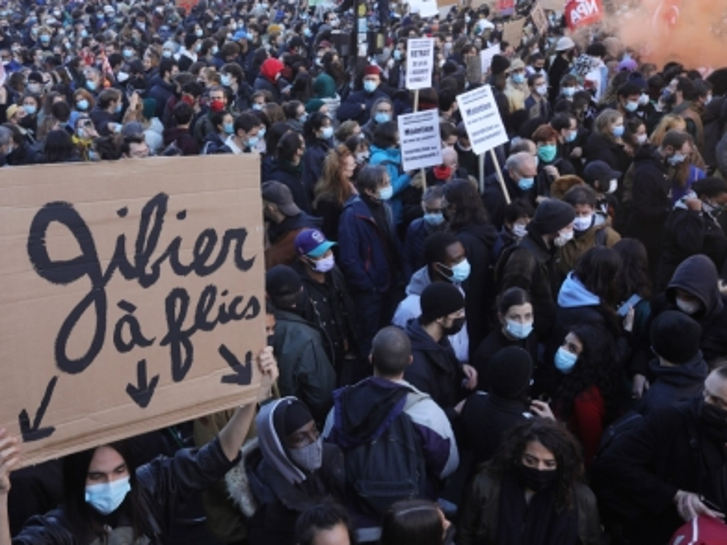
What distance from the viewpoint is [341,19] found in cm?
1986

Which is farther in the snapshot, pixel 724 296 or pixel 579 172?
pixel 579 172

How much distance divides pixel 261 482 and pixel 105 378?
91 cm

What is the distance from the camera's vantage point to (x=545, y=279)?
483cm

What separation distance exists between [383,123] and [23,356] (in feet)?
18.0

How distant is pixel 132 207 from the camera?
2387mm

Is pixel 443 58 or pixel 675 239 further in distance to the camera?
pixel 443 58

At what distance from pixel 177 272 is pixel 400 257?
3.62m

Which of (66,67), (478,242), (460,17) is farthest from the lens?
(460,17)

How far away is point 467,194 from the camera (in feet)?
17.4

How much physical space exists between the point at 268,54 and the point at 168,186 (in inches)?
462

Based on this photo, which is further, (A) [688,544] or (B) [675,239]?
(B) [675,239]

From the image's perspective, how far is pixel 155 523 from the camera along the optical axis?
110 inches

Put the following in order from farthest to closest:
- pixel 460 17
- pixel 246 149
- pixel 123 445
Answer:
pixel 460 17, pixel 246 149, pixel 123 445

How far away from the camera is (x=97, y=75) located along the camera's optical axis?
36.1 ft

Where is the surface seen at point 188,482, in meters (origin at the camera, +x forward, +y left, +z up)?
(2.90, 0.63, -0.76)

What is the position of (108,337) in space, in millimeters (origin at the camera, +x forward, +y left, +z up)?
(2406, 770, -197)

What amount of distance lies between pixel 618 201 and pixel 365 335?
8.76 feet

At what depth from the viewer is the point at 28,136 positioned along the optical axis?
8.12m

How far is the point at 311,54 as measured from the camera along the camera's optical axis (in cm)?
1552

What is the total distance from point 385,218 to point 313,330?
1870mm

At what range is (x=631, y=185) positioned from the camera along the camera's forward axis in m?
6.55

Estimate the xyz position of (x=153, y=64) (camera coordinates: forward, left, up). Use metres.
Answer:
(12.60, 3.33, 3.30)
